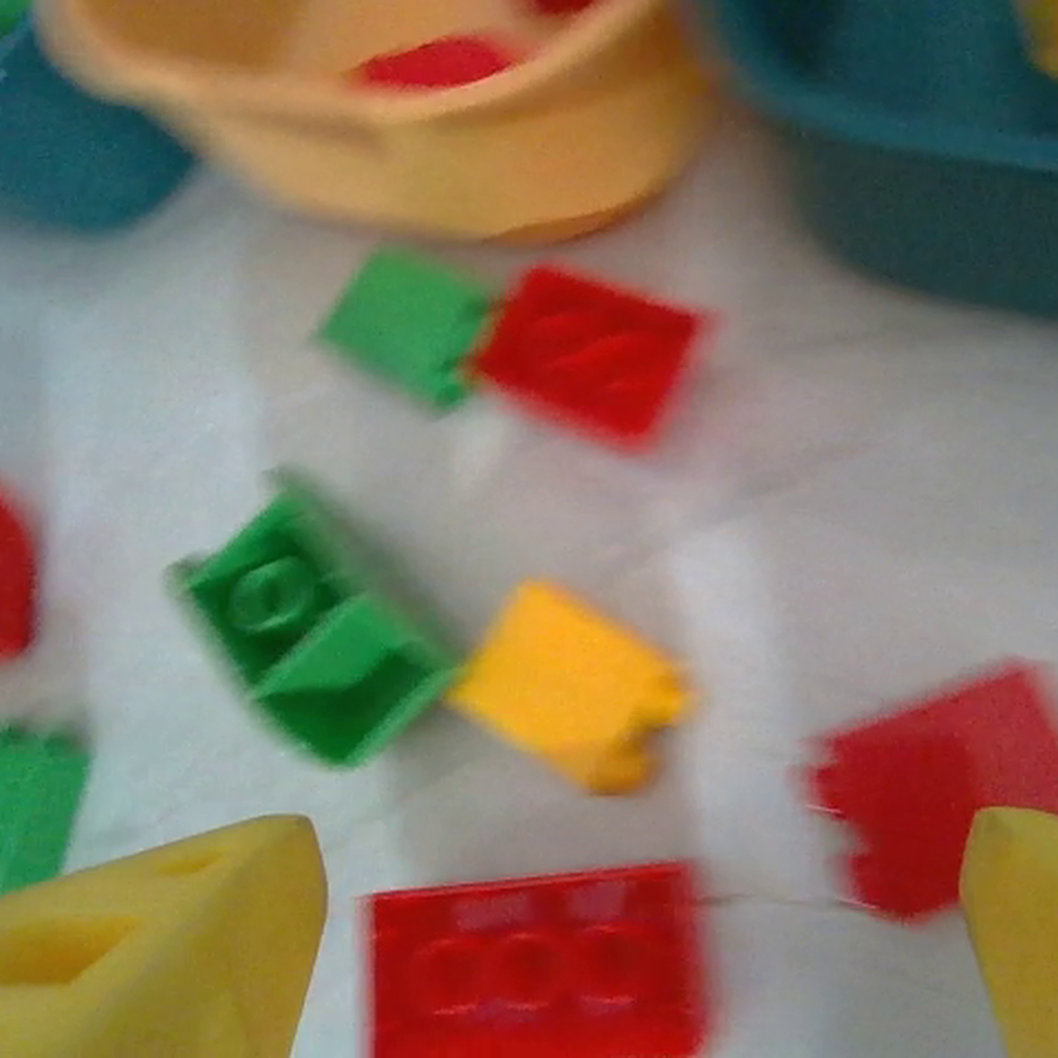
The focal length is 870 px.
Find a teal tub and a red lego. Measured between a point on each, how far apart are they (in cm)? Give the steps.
Teal tub: at (948, 175), depth ≈ 14.1 cm
Red lego: at (565, 964), depth ≈ 15.4 cm
Offset across the image ≈ 15.0 cm
Depth offset = 15.4 - 14.1 = 1.3 cm
Total distance = √(offset across the image² + depth offset²) = √(15.0² + 1.3²) = 15.1 cm
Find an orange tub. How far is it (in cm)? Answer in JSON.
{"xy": [556, 144], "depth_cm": 18.2}
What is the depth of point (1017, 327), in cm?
19.0
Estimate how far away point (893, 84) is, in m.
0.211
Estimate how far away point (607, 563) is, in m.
0.200
